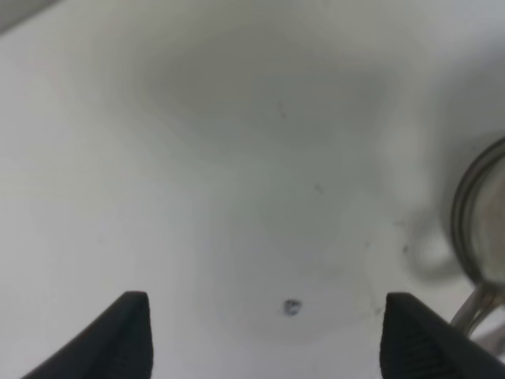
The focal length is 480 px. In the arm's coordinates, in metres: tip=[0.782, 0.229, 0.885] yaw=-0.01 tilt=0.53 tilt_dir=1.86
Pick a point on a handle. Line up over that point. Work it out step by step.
Handle: pixel (484, 299)
Where the gripper would land: (303, 274)
Gap right in the picture: about 0.084 m
Gap up in the picture: about -0.010 m
Picture right, in the arm's axes = (cos(yaw), sin(yaw)) = (cos(-0.01), sin(-0.01)) = (1.000, -0.010)
Picture up, in the arm's axes = (-sin(yaw), cos(yaw)) = (0.010, 1.000)
Move = gap right * picture right + gap up * picture up = 0.084 * (1.000, -0.010) + (-0.010) * (0.010, 1.000) = (0.084, -0.011) m
Target = tip + move = (0.782, 0.229) + (0.084, -0.011) = (0.866, 0.218) m
Distance to move = sqrt(0.084^2 + (-0.011)^2) = 0.085 m
Lined up before moving (within 0.02 m)? 0.085 >= 0.02, so no
